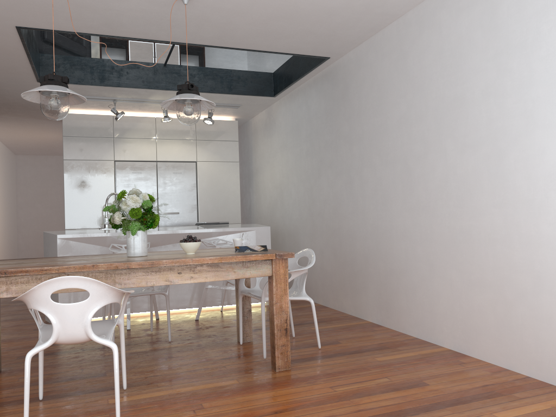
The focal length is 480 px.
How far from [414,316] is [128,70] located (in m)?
4.04

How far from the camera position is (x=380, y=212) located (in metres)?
4.12

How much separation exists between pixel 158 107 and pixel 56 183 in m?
5.22

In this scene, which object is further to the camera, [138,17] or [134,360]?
[138,17]

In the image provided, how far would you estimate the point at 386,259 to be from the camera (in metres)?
4.06

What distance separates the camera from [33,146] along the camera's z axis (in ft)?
30.4

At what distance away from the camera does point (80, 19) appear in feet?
12.0

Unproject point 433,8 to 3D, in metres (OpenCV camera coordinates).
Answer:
(1.11, -1.43, 3.43)

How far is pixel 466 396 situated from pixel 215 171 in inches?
203

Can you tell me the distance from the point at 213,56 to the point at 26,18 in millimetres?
2173

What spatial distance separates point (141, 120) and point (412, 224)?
14.4 feet

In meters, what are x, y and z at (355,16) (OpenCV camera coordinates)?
(0.60, -1.50, 3.75)

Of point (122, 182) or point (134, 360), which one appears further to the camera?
point (122, 182)

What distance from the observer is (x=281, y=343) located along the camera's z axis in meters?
3.00

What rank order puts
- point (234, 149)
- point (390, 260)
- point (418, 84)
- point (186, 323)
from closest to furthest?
point (418, 84) < point (390, 260) < point (186, 323) < point (234, 149)

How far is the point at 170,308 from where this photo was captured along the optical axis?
194 inches

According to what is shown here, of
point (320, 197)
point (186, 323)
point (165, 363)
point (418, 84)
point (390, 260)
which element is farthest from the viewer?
point (320, 197)

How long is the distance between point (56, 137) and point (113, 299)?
270 inches

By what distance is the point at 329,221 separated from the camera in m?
5.02

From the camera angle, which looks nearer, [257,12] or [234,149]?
[257,12]

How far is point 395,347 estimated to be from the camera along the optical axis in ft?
11.3

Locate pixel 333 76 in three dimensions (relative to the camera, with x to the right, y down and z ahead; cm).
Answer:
(56, -133, 486)

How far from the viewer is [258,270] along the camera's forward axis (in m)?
2.97
